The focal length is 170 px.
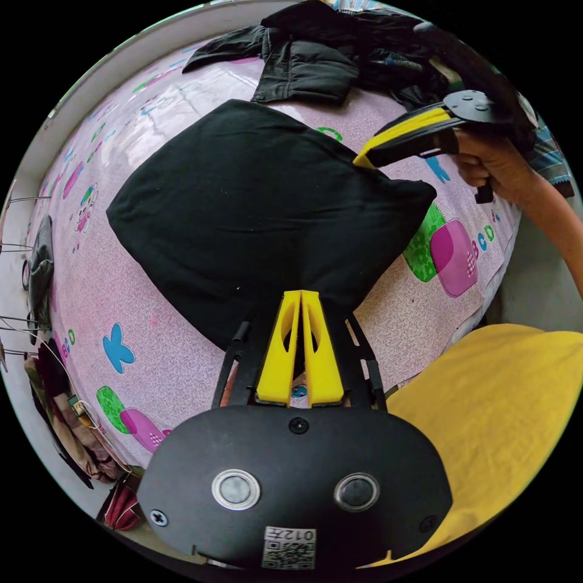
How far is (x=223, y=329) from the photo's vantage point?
153 millimetres

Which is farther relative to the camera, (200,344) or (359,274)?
(200,344)

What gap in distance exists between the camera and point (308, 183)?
0.155m

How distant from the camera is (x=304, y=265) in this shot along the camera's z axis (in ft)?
0.513

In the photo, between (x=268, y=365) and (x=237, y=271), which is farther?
(x=237, y=271)

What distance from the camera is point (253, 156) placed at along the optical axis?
14.5cm

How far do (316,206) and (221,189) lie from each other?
0.319 ft

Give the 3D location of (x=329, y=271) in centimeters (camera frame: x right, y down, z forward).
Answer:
(3.1, -2.3, 15.3)

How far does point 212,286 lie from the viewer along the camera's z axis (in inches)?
5.80

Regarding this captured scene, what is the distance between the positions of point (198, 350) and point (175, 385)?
0.260ft

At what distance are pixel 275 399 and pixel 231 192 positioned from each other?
0.578ft

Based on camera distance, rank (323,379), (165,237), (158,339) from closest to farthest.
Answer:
(323,379) → (165,237) → (158,339)

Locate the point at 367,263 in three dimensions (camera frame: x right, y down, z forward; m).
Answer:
(0.069, -0.031, 0.153)

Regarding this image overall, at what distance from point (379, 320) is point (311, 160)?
207 millimetres

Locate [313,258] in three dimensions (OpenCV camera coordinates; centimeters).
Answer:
(1.6, -3.5, 15.4)

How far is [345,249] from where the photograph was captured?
5.99 inches

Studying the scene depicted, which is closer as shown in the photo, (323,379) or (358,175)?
(323,379)

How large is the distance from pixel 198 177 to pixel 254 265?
0.390ft

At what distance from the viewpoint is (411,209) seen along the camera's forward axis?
153mm

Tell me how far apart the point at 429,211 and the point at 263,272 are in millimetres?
264

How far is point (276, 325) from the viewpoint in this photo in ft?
0.303

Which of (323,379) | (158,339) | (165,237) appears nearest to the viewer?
(323,379)

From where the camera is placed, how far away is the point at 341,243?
0.499 feet
